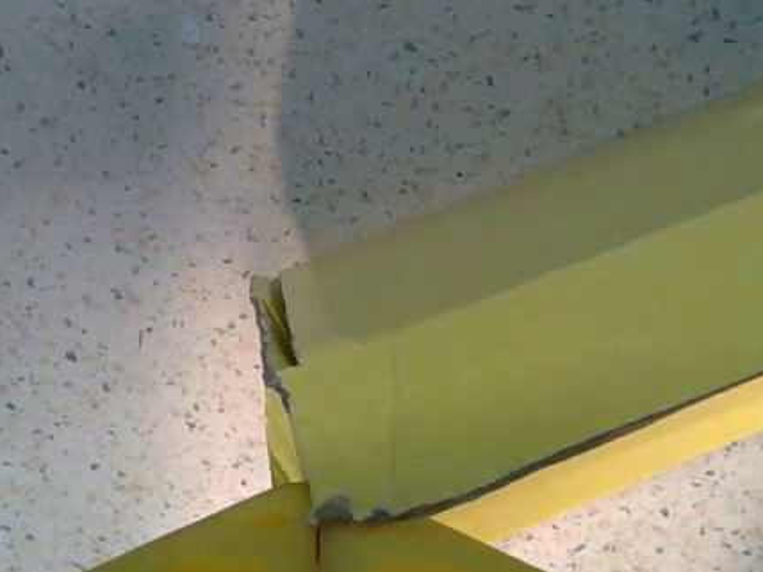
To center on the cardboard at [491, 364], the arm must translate right.
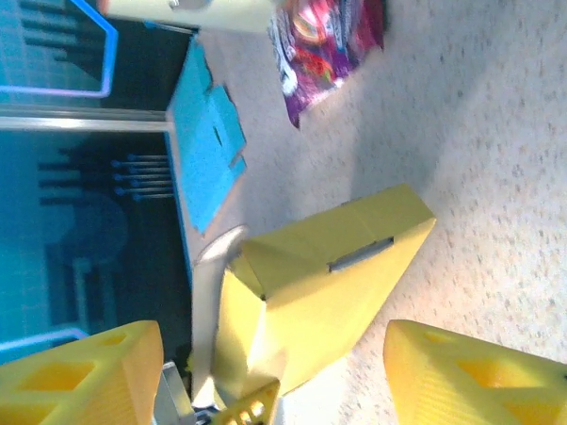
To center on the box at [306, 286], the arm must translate right.
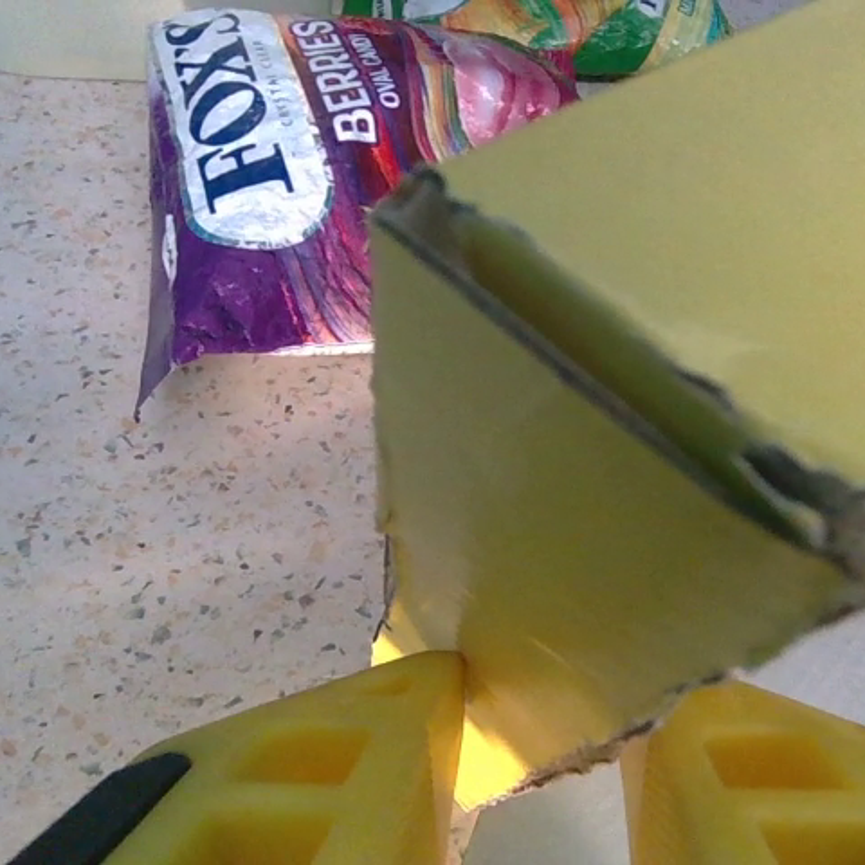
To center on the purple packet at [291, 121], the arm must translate left.
